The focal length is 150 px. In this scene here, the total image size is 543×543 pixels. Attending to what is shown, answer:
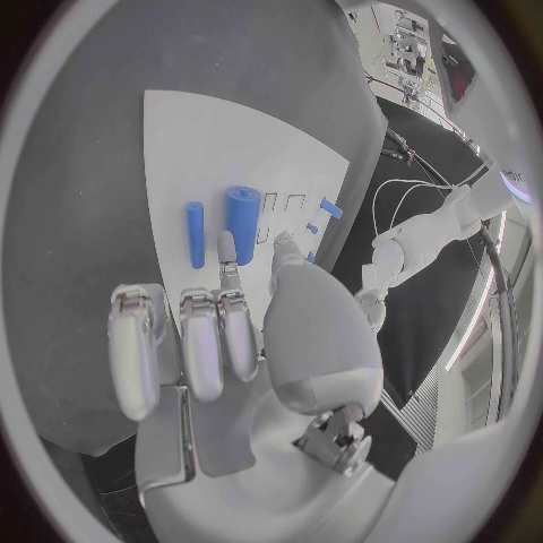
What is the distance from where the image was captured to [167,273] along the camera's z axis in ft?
0.432

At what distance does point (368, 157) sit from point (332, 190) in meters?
0.287

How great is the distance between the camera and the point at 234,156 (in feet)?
0.406

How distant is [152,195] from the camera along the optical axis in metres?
0.090

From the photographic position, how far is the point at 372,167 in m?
0.499

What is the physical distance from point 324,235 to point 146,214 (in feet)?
1.377

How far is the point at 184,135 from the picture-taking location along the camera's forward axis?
8.6 centimetres

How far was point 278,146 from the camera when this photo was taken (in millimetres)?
151

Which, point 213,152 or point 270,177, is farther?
point 270,177

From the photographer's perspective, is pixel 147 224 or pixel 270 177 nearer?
pixel 147 224

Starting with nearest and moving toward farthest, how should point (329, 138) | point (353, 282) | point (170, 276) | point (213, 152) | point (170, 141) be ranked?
point (170, 141) → point (213, 152) → point (170, 276) → point (329, 138) → point (353, 282)

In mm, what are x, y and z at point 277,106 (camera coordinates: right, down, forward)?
(12, -138, 124)

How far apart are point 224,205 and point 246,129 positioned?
0.204 feet

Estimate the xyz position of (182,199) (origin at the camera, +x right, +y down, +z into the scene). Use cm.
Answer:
(-6.9, -4.7, 11.0)

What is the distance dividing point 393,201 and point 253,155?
84.6cm

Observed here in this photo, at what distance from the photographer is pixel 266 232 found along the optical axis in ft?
0.643

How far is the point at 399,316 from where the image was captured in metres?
0.744

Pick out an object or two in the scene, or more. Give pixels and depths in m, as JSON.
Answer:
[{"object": "thinner blue peg", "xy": [195, 234], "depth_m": 0.120}, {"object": "thick blue cylinder", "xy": [242, 223], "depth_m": 0.132}]
